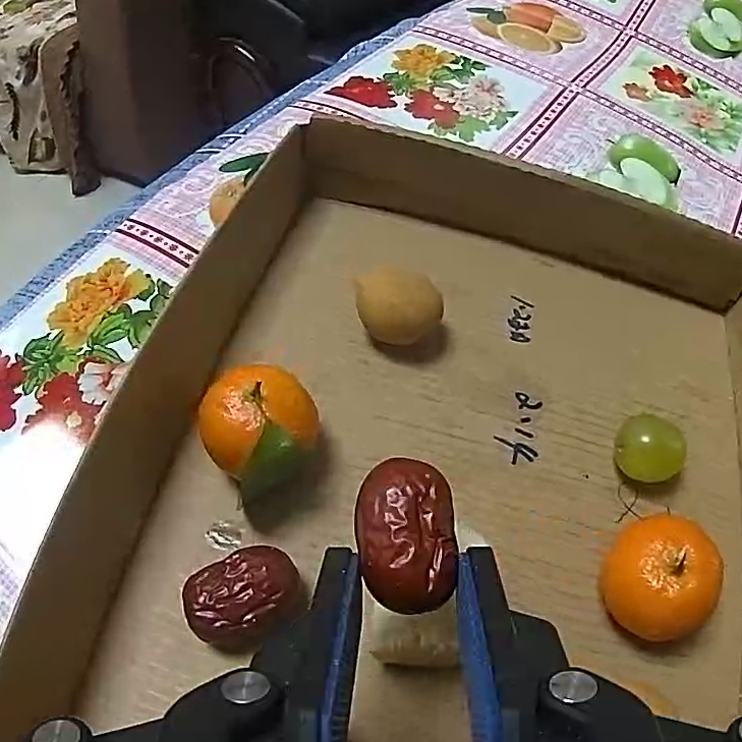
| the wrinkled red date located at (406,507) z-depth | 12cm |
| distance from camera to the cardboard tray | 25cm |
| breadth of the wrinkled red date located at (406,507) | 2cm |
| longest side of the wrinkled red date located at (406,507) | 3cm |
